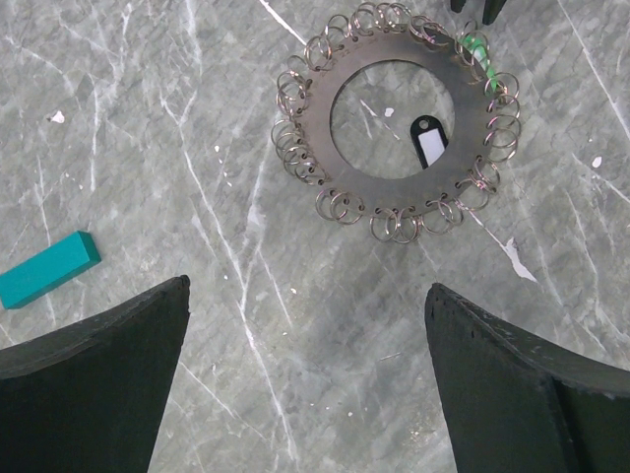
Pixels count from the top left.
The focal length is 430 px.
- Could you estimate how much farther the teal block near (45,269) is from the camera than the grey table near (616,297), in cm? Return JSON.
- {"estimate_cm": 4.7}
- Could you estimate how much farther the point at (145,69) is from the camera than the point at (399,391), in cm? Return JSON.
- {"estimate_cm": 5.7}
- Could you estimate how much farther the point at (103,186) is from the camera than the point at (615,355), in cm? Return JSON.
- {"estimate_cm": 6.6}
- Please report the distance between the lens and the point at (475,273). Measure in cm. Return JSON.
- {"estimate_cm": 28.0}
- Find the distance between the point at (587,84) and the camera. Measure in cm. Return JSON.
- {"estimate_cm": 28.4}
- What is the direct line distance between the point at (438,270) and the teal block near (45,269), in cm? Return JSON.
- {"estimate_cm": 28.2}
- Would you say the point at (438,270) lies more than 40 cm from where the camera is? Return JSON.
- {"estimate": false}
